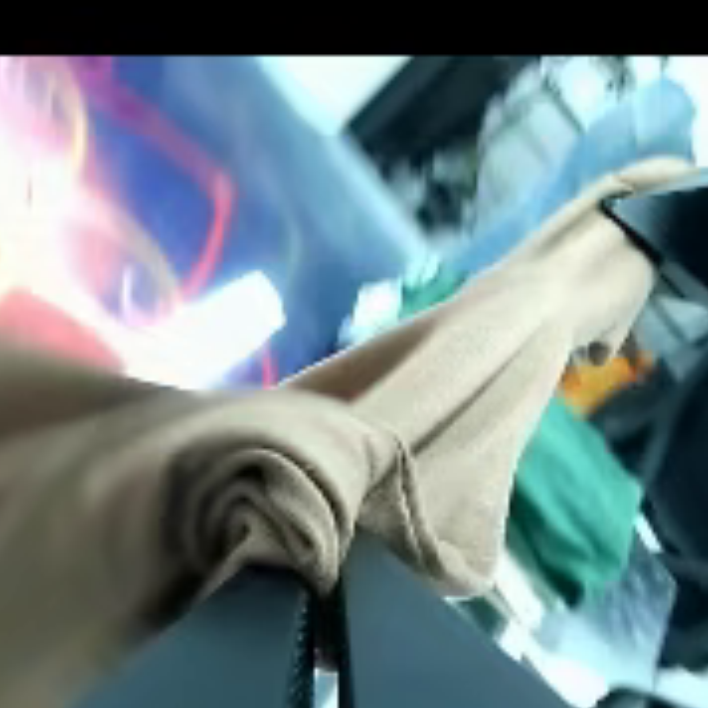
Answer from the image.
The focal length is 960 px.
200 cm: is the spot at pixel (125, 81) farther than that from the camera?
no
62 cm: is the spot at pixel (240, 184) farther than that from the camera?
yes
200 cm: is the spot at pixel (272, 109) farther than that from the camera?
no
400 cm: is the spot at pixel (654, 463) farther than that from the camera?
no
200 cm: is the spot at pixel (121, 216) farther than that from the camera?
no
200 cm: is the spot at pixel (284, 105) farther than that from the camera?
no
